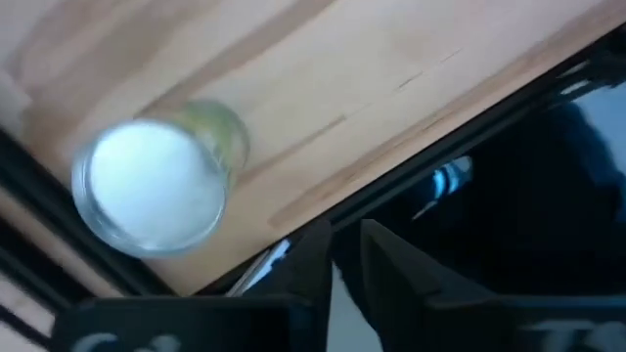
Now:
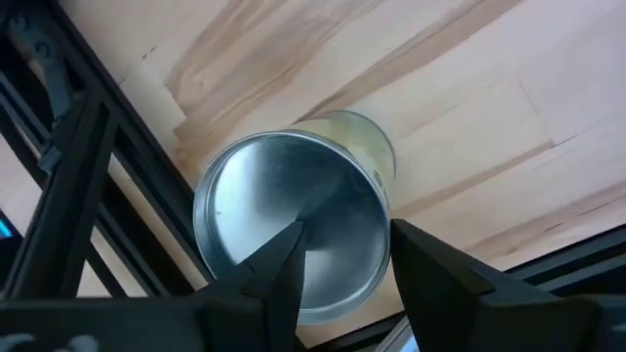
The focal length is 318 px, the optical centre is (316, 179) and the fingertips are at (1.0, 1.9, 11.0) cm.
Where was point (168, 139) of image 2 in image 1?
[15, 125]
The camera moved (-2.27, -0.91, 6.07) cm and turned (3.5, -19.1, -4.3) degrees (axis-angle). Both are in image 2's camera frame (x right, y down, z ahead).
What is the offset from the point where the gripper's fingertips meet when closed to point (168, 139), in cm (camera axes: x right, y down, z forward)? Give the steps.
Match in image 1: (15, 125)
Lens distortion: small
With the camera's turn undone = (15, 125) rotated by (-3.5, 19.1, 4.3) degrees = (177, 139)
Parallax in x = 177 − 168 = 9 px, too small to triangulate
Depth ≈ 21.7 cm
Right of the camera = (x − centre x) × depth / focal length = (168 − 316) × 21.7 / 318 = -10.1 cm
Down from the camera = (y − centre y) × depth / focal length = (139 − 179) × 21.7 / 318 = -2.7 cm
From the fingertips = (right, down, depth) − fingertips = (-10.1, -2.7, 21.7) − (1.0, 1.9, 11.0) = (-11.1, -4.6, 10.7) cm
If I closed now, would that point be between the fingertips? no
